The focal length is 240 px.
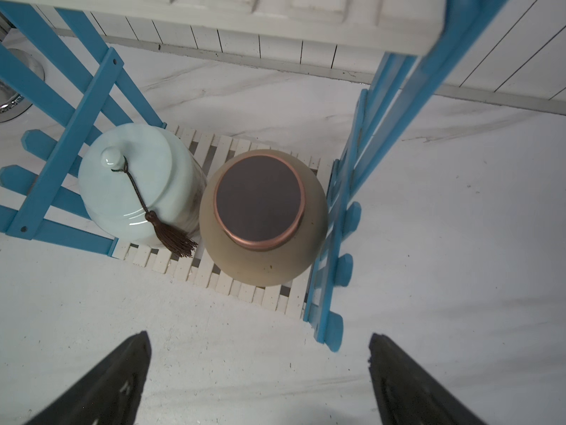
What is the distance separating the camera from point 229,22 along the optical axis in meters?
0.091

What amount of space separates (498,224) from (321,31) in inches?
15.27

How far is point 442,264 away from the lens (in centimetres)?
33.7

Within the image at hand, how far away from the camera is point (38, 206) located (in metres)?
0.210

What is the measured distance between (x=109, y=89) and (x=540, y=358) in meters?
0.579

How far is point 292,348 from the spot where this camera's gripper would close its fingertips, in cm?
23.7

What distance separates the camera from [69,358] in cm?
29.1

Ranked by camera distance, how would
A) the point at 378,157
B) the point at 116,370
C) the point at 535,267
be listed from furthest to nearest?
the point at 535,267 → the point at 378,157 → the point at 116,370

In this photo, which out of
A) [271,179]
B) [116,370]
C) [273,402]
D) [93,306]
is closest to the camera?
[116,370]

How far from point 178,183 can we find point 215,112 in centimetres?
21.8

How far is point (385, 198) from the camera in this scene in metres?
0.361

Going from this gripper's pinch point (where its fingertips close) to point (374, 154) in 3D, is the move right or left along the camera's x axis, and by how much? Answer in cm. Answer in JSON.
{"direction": "right", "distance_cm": 6.5}

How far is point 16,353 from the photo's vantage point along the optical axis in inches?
11.46

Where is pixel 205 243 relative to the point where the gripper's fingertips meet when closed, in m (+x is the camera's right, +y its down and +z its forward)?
(-0.062, -0.025, 0.117)

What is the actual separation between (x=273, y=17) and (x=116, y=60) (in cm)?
27.2

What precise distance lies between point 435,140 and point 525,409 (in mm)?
321

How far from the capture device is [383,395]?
0.092 meters

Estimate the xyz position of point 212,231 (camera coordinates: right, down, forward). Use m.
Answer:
(-0.063, 0.015, 0.203)

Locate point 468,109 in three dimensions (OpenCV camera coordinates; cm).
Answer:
(28.4, -14.8, 40.2)

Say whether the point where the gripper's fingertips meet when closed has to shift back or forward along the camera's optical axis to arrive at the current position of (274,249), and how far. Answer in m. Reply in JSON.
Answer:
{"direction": "forward", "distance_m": 0.097}

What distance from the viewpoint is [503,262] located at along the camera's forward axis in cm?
33.9

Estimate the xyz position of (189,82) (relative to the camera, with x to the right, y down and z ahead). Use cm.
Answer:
(-17.3, -22.1, 41.9)

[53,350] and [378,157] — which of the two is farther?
[53,350]

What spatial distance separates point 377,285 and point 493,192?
20.8 centimetres

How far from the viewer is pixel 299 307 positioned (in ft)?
1.010

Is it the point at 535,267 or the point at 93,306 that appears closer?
the point at 93,306

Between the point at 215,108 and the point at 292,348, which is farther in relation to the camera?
the point at 215,108
